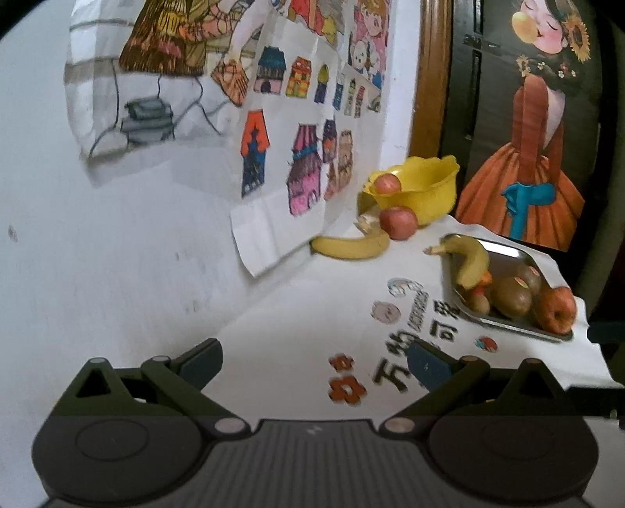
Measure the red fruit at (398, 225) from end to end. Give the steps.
Real span ≈ 6.0 cm
Edge pixels: (396, 206), (400, 240)
Apparent span = √((400 - 396)² + (240 - 206)²) = 34 px
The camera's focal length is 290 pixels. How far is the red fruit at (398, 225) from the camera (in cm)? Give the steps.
Depth = focal length × real span / apparent span = 290 × 6.0 / 34 = 51.2 cm
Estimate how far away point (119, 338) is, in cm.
16.1
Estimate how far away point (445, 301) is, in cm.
34.7
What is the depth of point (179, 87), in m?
0.14
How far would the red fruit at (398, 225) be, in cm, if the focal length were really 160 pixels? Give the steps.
Depth = focal length × real span / apparent span = 160 × 6.0 / 34 = 28.2 cm
